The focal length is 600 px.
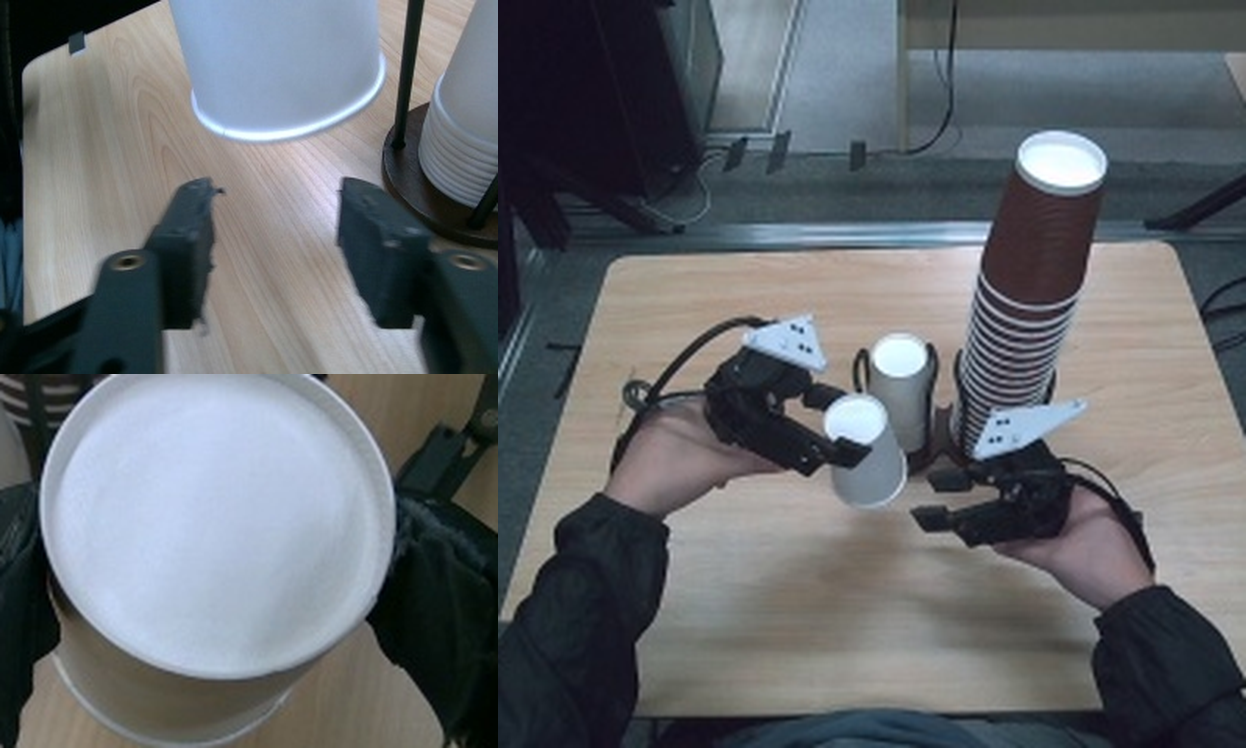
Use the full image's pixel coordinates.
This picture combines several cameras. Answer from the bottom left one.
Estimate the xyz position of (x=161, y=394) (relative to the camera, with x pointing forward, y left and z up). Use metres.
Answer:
(0.095, 0.014, 0.027)

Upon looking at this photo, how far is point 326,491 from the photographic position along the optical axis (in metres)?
0.10

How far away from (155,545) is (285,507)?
2.1 centimetres

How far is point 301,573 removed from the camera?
0.09 m

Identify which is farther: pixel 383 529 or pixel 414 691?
pixel 414 691

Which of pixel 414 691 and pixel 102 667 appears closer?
pixel 102 667

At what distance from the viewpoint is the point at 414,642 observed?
0.10 meters

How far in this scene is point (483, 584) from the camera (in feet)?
0.26

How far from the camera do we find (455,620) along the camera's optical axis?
86 millimetres

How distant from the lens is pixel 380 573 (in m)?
0.09

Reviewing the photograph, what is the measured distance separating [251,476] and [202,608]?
0.02 m

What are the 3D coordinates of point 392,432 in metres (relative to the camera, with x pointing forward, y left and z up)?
(0.341, -0.077, 0.071)

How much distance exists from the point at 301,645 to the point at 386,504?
0.03 m

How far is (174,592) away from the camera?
0.09 m

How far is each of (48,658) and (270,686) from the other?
0.615 feet

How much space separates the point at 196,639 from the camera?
0.08m

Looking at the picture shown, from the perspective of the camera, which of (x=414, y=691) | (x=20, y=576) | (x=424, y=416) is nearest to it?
(x=20, y=576)
